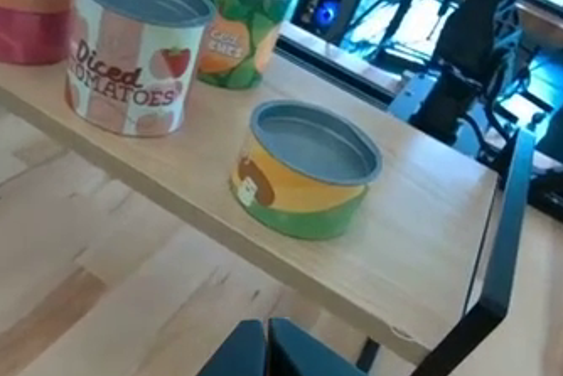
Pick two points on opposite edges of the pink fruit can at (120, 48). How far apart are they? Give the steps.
Actual size ≈ 5.7 cm
Endpoints: (71, 34), (194, 70)
Size in the image = √((194 − 71)² + (70 − 34)²) = 128 px
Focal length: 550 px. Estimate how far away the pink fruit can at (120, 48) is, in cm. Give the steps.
Depth = focal length × actual size ÷ size in the image = 550 × 5.7 ÷ 128 = 24.5 cm
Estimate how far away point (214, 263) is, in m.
0.435
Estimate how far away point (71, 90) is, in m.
0.265
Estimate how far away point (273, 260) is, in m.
0.237
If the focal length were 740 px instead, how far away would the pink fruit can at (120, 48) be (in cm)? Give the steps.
Depth = focal length × actual size ÷ size in the image = 740 × 5.7 ÷ 128 = 33.0 cm
